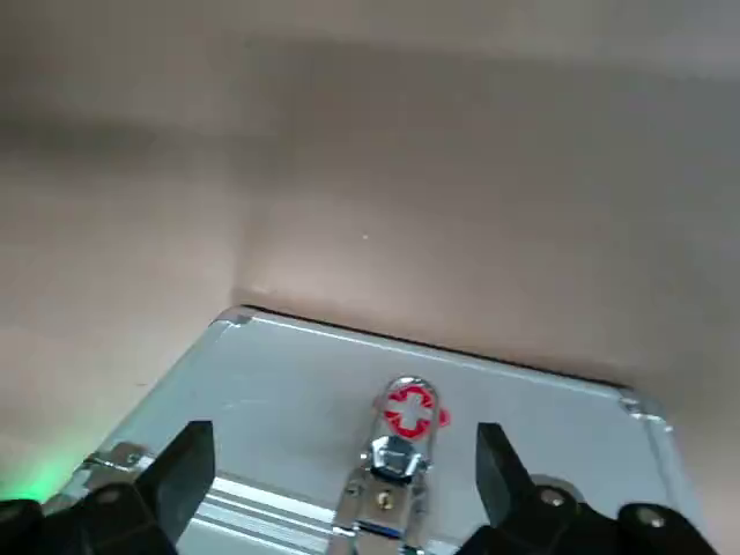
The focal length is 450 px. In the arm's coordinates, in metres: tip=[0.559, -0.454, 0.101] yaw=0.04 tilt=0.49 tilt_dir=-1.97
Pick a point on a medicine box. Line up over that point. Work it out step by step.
Medicine box: pixel (290, 383)
Going straight down, the gripper lands at: (401, 279)
Error right in the image: about -0.044 m
Error up in the image: about -0.033 m
Image right, in the arm's axes = (cos(yaw), sin(yaw)) = (cos(0.04), sin(0.04)) = (0.999, 0.040)
Image up, in the arm's axes = (-sin(yaw), cos(yaw)) = (-0.040, 0.999)
Move = error right * image right + error up * image up = -0.044 * (0.999, 0.040) + (-0.033) * (-0.040, 0.999) = (-0.043, -0.035) m
New position = tip + move = (0.559, -0.454) + (-0.043, -0.035) = (0.516, -0.489) m
Length of the move = sqrt((-0.043)^2 + (-0.035)^2) = 0.055 m
Lined up before moving (within 0.02 m)? 0.055 >= 0.02, so no
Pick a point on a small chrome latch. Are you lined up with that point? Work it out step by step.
Small chrome latch: pixel (393, 464)
Going straight down, the gripper lands at: (401, 279)
Error right in the image: about 0.015 m
Error up in the image: about -0.027 m
Image right, in the arm's axes = (cos(yaw), sin(yaw)) = (cos(0.04), sin(0.04)) = (0.999, 0.040)
Image up, in the arm's axes = (-sin(yaw), cos(yaw)) = (-0.040, 0.999)
Move = error right * image right + error up * image up = 0.015 * (0.999, 0.040) + (-0.027) * (-0.040, 0.999) = (0.016, -0.026) m
New position = tip + move = (0.559, -0.454) + (0.016, -0.026) = (0.575, -0.480) m
Length of the move = sqrt(0.016^2 + (-0.026)^2) = 0.031 m
Lined up (within 0.02 m)? 0.031 >= 0.02, so no
